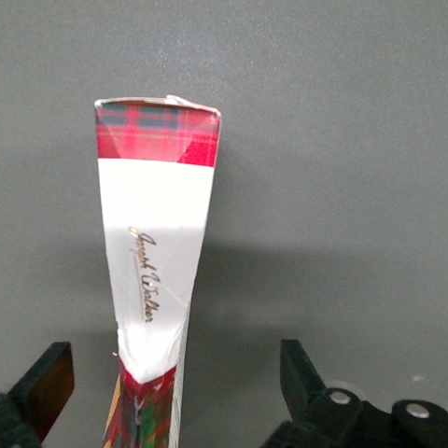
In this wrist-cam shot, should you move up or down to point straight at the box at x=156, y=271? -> Up.
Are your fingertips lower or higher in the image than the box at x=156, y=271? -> Lower.
